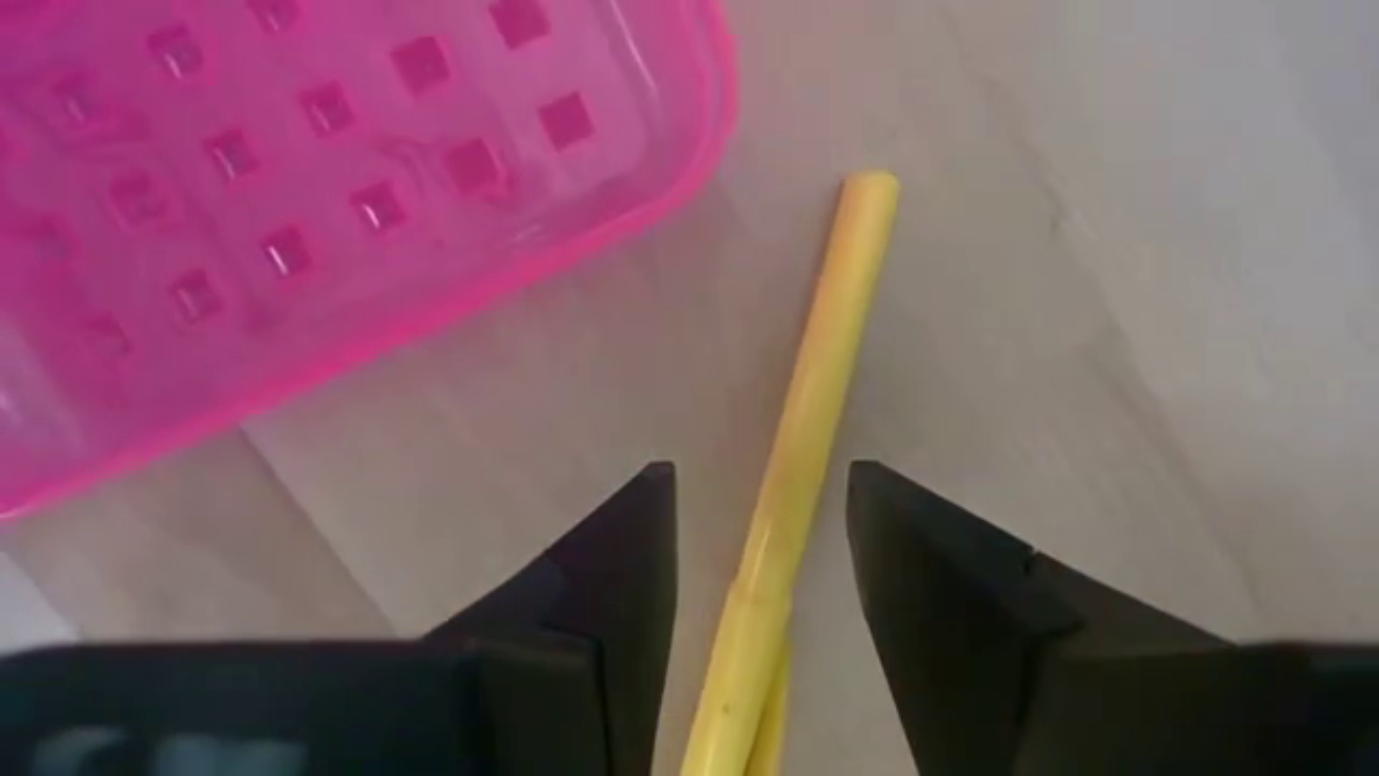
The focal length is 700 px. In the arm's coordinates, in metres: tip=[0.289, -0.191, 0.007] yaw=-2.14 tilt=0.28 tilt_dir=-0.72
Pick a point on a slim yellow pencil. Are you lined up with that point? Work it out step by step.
Slim yellow pencil: at (748, 643)
Going straight down, the gripper lands at: (744, 477)
Offset right in the image ≈ 0.001 m
Offset up in the image ≈ -0.029 m
Image right, in the arm's axes = (cos(yaw), sin(yaw)) = (cos(-2.14), sin(-2.14)) = (-0.539, -0.842)
Image up, in the arm's axes = (-sin(yaw), cos(yaw)) = (0.842, -0.539)
Move = offset right * image right + offset up * image up = 0.001 * (-0.539, -0.842) + (-0.029) * (0.842, -0.539) = (-0.025, 0.015) m
Goal = tip + move = (0.289, -0.191) + (-0.025, 0.015) = (0.264, -0.176) m
Distance to move = sqrt((-0.025)^2 + 0.015^2) = 0.029 m
Lined up (within 0.02 m)? 0.029 >= 0.02, so no
